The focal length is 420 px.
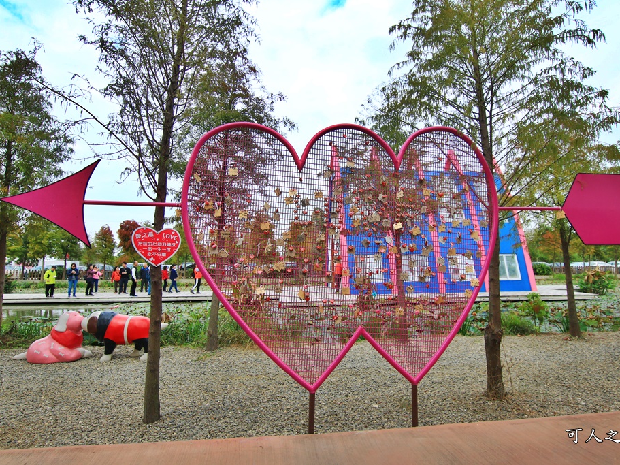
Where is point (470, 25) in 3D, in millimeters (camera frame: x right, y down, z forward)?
(1773, -2282, 4577)

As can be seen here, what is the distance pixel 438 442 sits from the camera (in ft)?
9.09

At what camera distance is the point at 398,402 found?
13.8 feet

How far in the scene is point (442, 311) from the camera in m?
3.22

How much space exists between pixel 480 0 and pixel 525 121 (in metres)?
1.44

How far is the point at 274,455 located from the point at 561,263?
5009 cm

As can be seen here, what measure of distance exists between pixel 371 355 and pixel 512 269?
12.7m

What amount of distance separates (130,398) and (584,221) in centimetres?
465

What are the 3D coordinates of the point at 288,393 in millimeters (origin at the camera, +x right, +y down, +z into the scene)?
(-225, 1738, 4528)

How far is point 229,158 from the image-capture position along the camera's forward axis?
306 cm

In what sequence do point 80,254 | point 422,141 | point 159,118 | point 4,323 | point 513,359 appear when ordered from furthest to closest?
point 80,254 → point 4,323 → point 513,359 → point 159,118 → point 422,141

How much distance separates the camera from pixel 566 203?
339cm

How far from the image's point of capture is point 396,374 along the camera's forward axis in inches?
203

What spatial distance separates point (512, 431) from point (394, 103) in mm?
3806

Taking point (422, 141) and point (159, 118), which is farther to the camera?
point (159, 118)

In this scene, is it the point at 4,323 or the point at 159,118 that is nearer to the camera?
the point at 159,118

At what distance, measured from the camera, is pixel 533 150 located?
463 cm

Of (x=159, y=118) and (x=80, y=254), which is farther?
(x=80, y=254)

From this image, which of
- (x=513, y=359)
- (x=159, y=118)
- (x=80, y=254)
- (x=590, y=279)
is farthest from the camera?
(x=80, y=254)

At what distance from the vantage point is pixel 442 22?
15.3 feet

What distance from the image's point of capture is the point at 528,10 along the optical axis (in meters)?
4.52

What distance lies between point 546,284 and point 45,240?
93.5ft

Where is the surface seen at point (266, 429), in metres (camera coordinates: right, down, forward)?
(-0.38, 1.70, 3.65)
